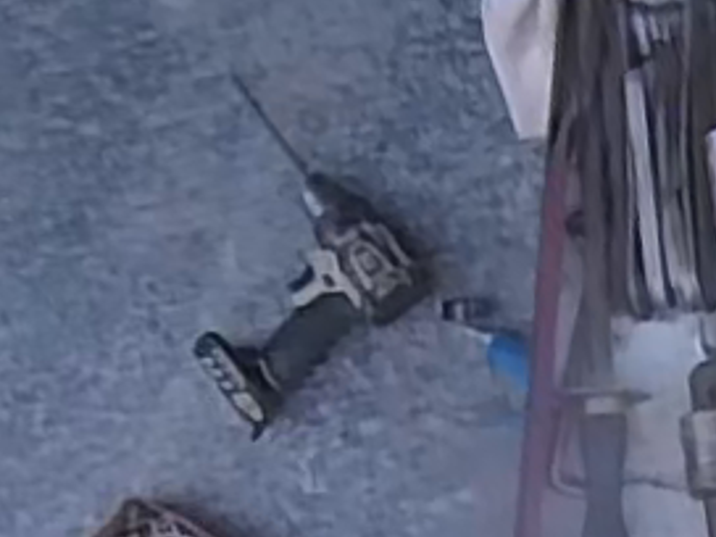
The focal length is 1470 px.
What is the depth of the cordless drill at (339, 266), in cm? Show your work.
Edge pixels: (232, 78), (420, 300)
Physical size ≈ 24.8 cm
Size in pixels = √((420 - 232)² + (300 - 78)²) = 291 px
Depth = focal length · physical size / size in pixels = 1470 · 24.8 / 291 = 125.3 cm
